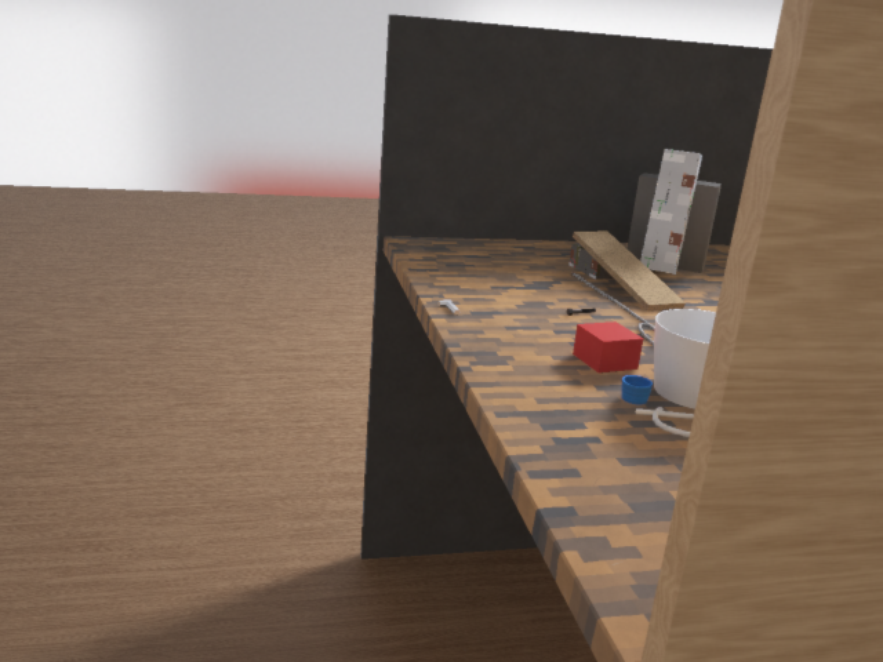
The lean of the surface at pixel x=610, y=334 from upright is 89°.
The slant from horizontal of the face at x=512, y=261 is 0°.
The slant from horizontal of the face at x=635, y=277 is 14°.
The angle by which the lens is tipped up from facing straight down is 69°.
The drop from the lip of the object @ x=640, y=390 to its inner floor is 0.020 meters.
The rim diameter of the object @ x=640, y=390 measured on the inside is 0.029 meters.
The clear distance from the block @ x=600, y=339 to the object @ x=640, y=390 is 0.055 meters.
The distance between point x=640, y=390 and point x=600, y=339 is 0.096 meters.
